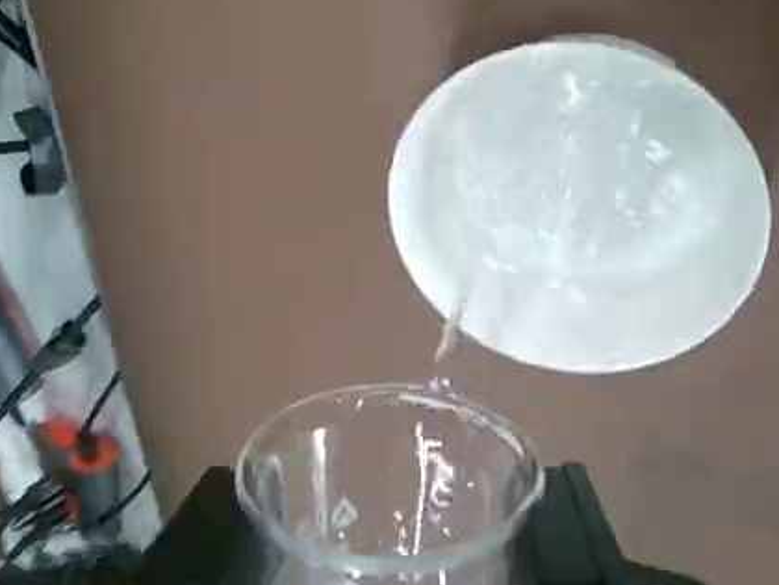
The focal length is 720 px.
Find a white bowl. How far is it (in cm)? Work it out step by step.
Pixel: (587, 205)
Endpoints: (392, 230), (764, 184)
Apparent size = √((764 − 392)² + (230 − 184)²) = 375 px
Actual size ≈ 11.7 cm
Distance from the camera = focal length × actual size / apparent size = 720 × 11.7 / 375 = 22.5 cm
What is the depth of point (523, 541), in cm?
12.5
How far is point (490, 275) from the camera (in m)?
0.259
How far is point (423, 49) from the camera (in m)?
0.257
